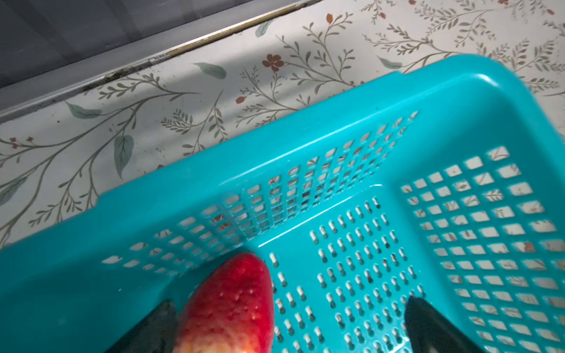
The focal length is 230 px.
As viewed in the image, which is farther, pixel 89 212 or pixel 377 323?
pixel 377 323

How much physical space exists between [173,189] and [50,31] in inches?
8.62

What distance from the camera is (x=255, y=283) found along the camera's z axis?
0.512 feet

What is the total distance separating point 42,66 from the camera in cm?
21.9

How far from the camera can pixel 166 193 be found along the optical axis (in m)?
0.090

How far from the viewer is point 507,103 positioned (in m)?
0.115

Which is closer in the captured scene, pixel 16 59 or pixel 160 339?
pixel 160 339

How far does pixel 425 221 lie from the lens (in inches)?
7.44

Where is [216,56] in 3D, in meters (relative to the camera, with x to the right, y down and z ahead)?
(-0.061, -0.104, 0.221)

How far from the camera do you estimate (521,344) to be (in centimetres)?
16.2

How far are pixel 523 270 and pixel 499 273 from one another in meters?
0.016

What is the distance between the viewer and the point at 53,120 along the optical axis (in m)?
0.196

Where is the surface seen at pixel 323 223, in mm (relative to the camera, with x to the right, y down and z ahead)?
(35, 37, 194)

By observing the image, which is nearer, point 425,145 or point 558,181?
point 558,181

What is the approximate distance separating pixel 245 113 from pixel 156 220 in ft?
0.461

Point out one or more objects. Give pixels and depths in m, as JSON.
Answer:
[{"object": "strawberry", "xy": [226, 316], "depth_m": 0.137}]

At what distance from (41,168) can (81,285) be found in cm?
13.9

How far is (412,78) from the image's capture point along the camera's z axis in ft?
0.361
